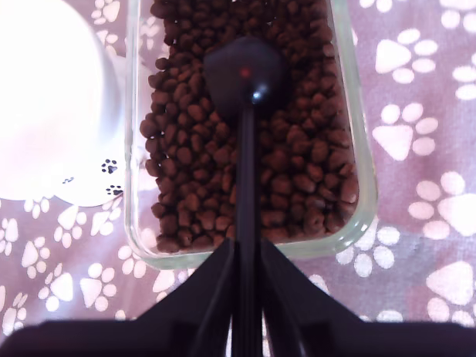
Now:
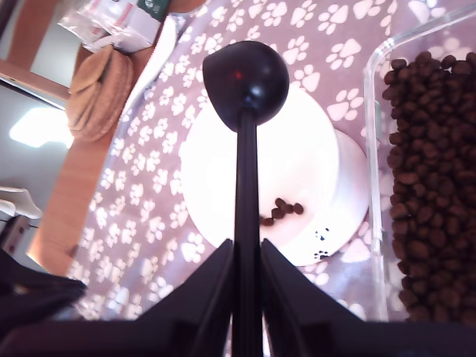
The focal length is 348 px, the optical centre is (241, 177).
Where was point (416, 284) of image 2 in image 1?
[165, 197]
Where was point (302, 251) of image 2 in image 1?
[92, 188]
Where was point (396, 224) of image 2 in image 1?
[148, 143]
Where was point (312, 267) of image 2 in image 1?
[109, 204]
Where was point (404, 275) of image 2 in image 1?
[160, 189]
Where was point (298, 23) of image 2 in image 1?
out of view
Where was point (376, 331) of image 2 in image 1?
on the gripper
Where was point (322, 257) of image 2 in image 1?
[115, 193]
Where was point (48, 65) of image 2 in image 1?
out of view
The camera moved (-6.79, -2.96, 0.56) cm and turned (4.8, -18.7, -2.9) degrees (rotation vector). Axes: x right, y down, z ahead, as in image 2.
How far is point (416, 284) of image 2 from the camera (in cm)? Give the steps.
Match in image 1: (165, 197)
Lens distortion: small
Corrected for the turn = (165, 197) rotated by (-4.8, 18.7, 2.9) degrees = (278, 225)
Shift in x = 278 - 416 = -138 px
Pixels from centre = 278 - 241 = 37 px
Depth = (focal length * move right - pixels from centre * move ahead) / shift = (348 * (-6.79) - 37 * 0.56) / (-138) = (-2362.92 - 20.72) / (-138) = -2383.64 / (-138) = 17.3 cm
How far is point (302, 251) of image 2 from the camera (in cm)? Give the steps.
Match in image 1: (92, 188)
Lens distortion: small
Corrected for the turn = (92, 188) rotated by (-4.8, 18.7, 2.9) degrees = (212, 211)
Shift in x = 212 - 302 = -90 px
Pixels from centre = 212 - 241 = -29 px
Depth = (focal length * move right - pixels from centre * move ahead) / shift = (348 * (-6.79) - (-29) * 0.56) / (-90) = (-2362.92 - (-16.24)) / (-90) = -2346.68 / (-90) = 26.1 cm
